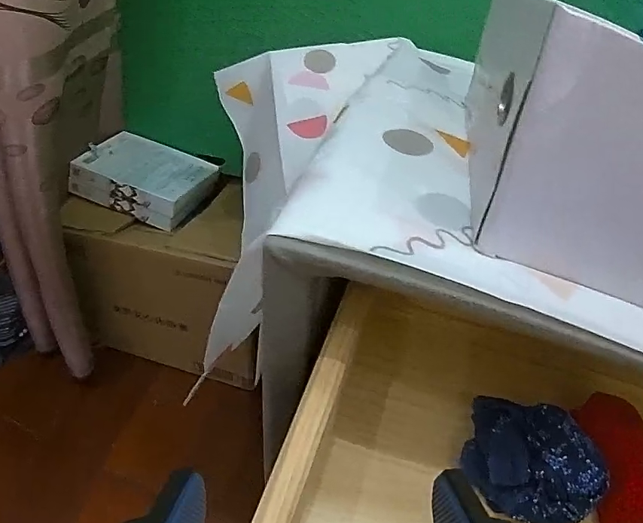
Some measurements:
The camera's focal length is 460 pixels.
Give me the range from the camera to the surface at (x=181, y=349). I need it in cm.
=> 63 centimeters
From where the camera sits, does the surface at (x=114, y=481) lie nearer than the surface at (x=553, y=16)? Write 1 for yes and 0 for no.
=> 0
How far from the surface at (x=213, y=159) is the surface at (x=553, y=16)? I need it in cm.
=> 58 centimeters
